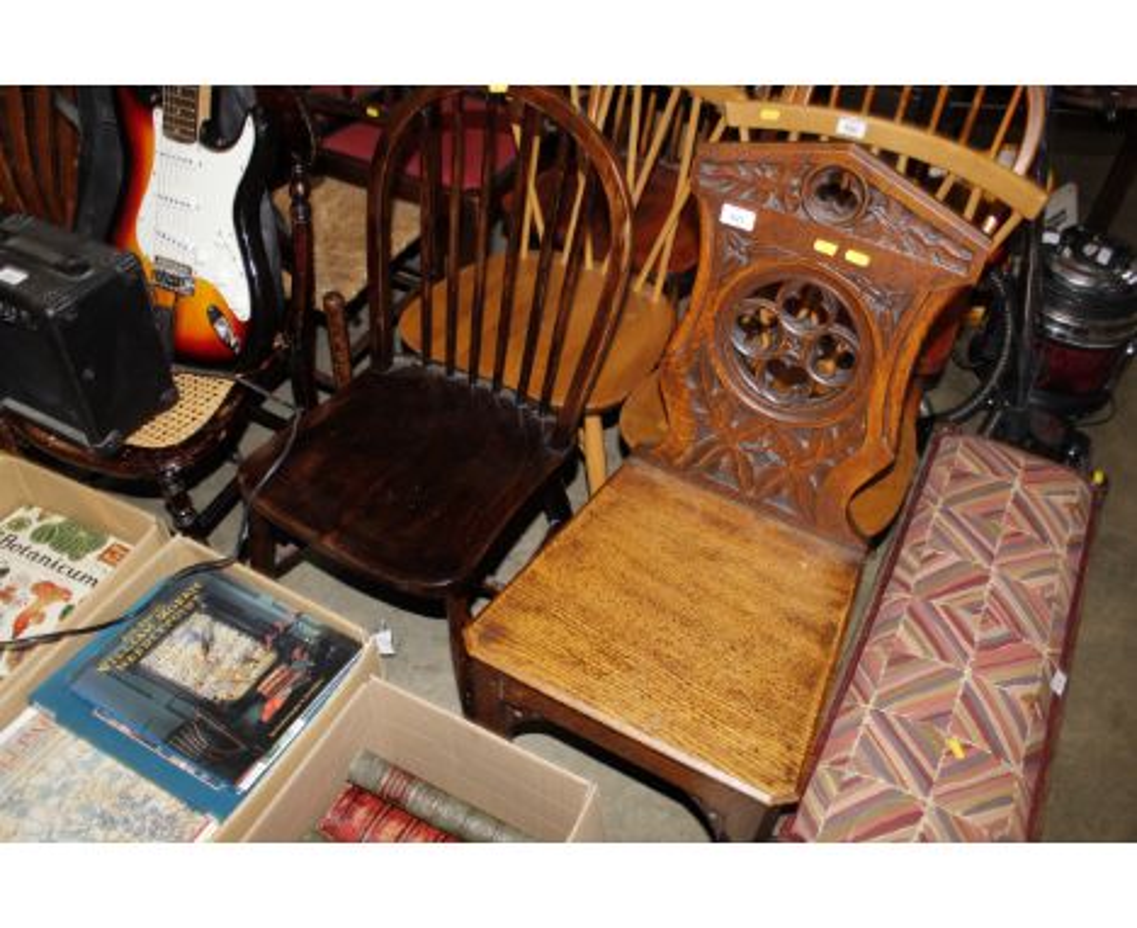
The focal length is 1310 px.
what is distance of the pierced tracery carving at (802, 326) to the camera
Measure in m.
1.58 meters

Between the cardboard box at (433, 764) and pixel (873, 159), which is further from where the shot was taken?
the cardboard box at (433, 764)

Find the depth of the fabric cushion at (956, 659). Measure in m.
1.64 meters

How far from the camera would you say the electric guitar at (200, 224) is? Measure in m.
1.88 meters

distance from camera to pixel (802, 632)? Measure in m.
1.61 meters

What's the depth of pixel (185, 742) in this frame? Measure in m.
1.63 meters

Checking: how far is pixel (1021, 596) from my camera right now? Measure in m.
1.71 meters

